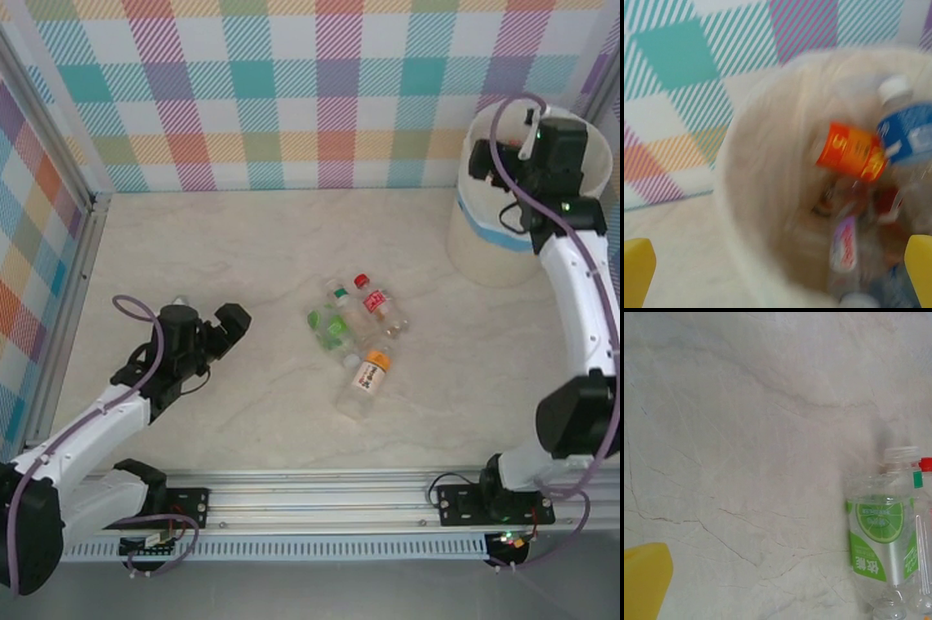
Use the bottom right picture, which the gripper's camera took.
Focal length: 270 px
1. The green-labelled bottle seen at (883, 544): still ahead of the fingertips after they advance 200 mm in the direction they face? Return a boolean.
false
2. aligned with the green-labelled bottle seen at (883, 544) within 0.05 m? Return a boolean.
false
